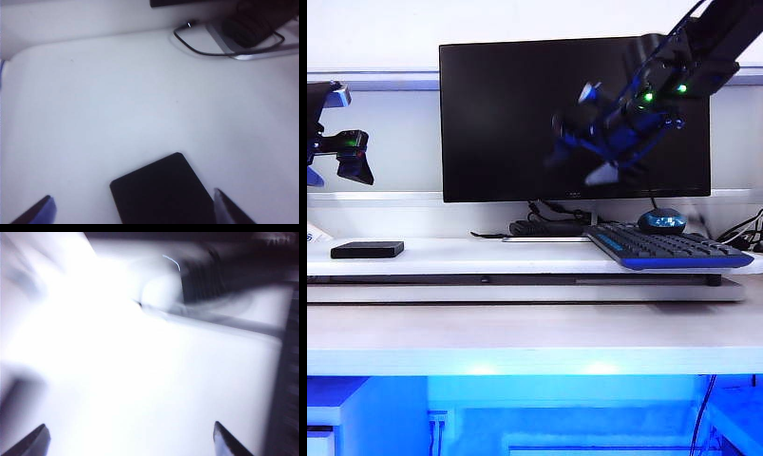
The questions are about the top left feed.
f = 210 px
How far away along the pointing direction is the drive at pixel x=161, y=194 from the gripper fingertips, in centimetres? Still 7.2 cm.
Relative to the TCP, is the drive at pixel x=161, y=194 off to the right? Yes.
